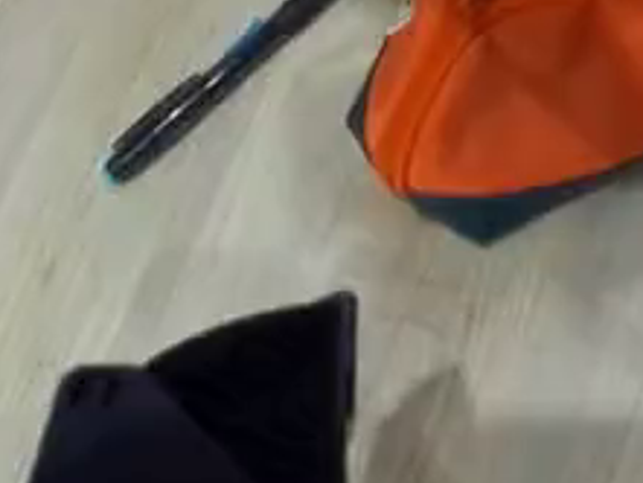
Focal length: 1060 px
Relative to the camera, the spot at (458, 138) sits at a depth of 34.3 cm.
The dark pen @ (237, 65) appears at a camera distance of 43.6 cm.
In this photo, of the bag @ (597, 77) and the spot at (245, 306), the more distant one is the spot at (245, 306).
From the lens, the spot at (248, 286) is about 41.7 cm away.
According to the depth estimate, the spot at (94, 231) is 44.1 cm from the camera.
